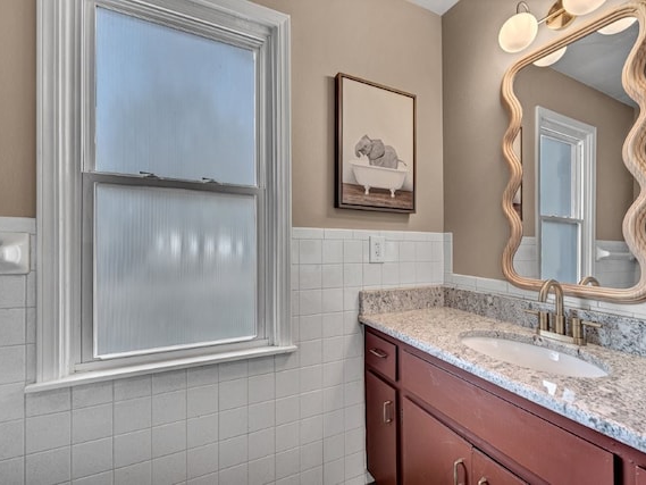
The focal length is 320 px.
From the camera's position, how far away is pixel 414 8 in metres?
1.80

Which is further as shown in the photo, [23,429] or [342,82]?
[342,82]

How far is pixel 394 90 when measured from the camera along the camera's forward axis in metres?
1.70

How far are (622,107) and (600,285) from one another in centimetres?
63

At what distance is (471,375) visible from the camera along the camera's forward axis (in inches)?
41.0

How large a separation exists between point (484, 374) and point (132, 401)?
1210 millimetres

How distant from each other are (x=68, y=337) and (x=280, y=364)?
2.65ft

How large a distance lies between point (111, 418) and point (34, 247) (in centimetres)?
66

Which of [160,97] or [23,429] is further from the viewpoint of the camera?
[160,97]

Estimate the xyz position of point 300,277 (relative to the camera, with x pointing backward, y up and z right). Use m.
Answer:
(-1.47, -0.16, -0.11)

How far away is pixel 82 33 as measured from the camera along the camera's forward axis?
1.13 metres

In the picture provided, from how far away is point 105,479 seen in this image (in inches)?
44.1

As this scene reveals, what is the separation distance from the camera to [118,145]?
3.92 feet

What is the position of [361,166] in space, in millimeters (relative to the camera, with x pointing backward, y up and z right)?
(-1604, 380, 190)

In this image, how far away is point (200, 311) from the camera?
133 cm

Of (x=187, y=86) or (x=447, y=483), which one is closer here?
(x=447, y=483)

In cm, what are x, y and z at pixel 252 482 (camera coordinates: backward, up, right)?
(-137, -103, -31)

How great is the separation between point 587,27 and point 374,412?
183 centimetres

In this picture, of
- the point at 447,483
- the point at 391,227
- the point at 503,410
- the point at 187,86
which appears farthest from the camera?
the point at 391,227

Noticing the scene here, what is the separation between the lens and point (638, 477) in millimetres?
661

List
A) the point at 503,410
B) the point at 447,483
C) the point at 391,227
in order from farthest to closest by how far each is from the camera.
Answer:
the point at 391,227
the point at 447,483
the point at 503,410

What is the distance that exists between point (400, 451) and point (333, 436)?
1.13 feet

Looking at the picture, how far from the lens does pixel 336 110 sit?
5.09 feet
